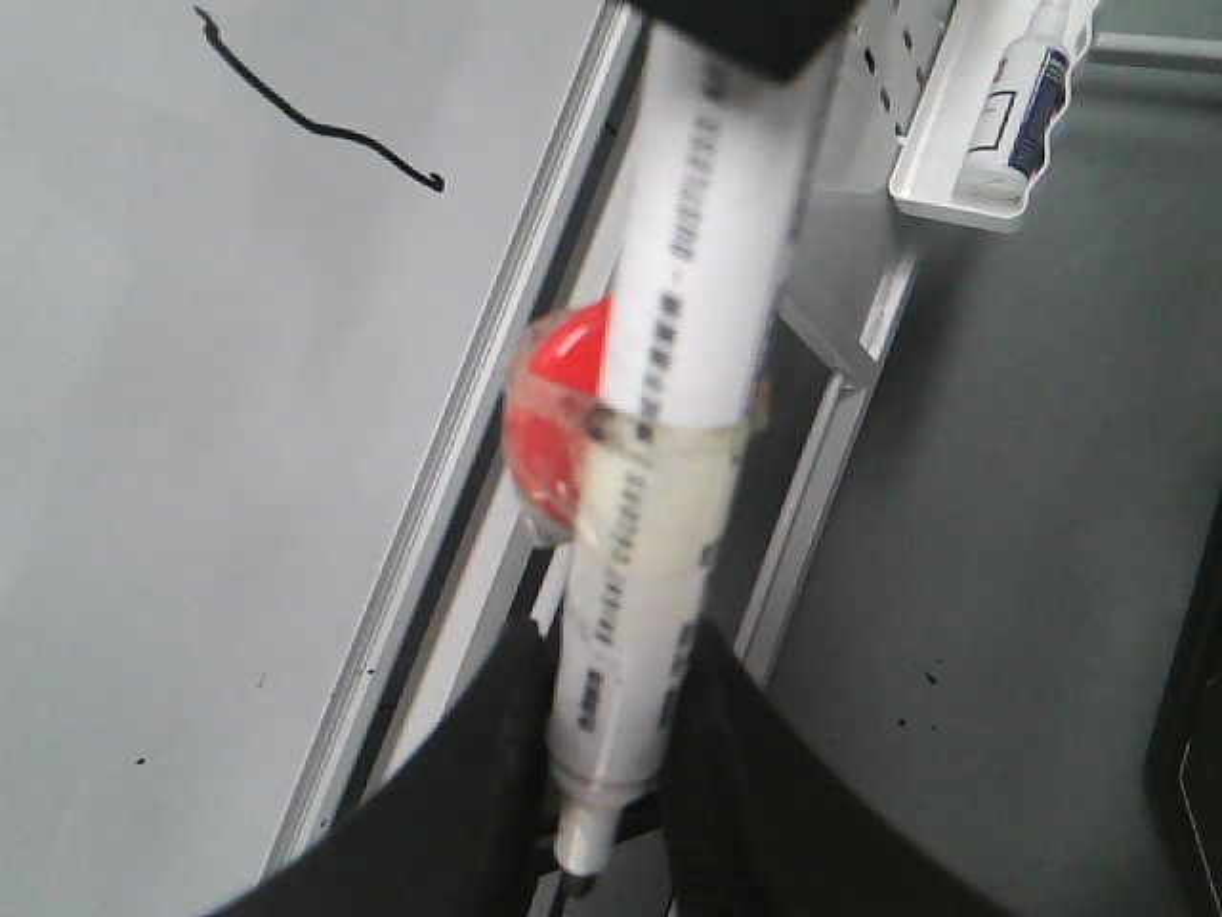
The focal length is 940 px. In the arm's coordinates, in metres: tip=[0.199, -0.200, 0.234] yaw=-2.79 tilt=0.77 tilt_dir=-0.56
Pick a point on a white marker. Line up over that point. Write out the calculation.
White marker: at (722, 134)
Where the gripper would land: (1078, 664)
Error right in the image ≈ 0.035 m (measured parallel to the ground, though from here the point appears left of the landing spot)
Error up in the image ≈ 0.041 m
Image right, in the arm's axes = (cos(yaw), sin(yaw)) = (cos(-2.79), sin(-2.79)) = (-0.939, -0.344)
Image up, in the arm's axes = (-sin(yaw), cos(yaw)) = (0.344, -0.939)
Move = error right × image right + error up × image up = 0.035 × (-0.939, -0.344) + 0.041 × (0.344, -0.939) = (-0.019, -0.051) m
Goal = tip + move = (0.199, -0.200) + (-0.019, -0.051) = (0.180, -0.251) m
Length of the move = √((-0.019)² + (-0.051)²) = 0.054 m
Lined up already (within 0.02 m)? 0.054 ≥ 0.02, so no
